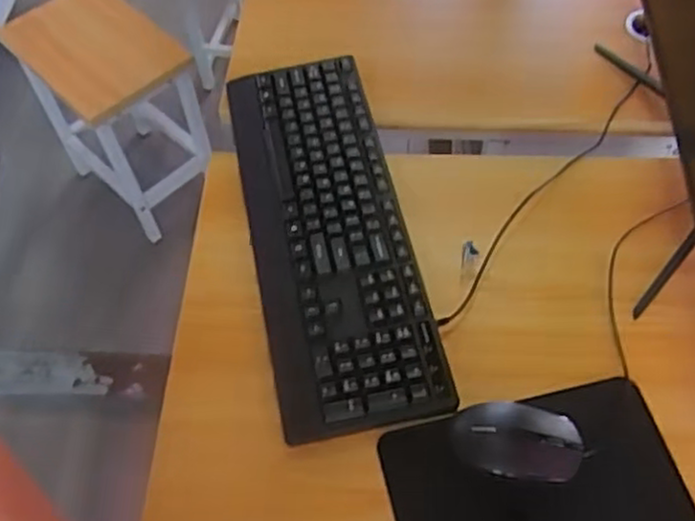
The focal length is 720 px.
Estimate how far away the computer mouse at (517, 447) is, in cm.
62.6
